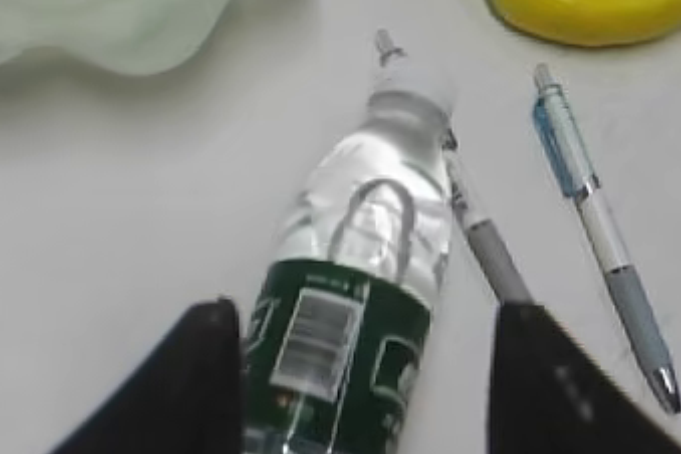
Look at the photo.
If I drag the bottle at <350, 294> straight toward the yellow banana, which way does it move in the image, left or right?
Right.
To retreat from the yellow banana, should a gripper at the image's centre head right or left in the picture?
Left.
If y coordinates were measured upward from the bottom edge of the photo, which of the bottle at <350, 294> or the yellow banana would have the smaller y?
The bottle.
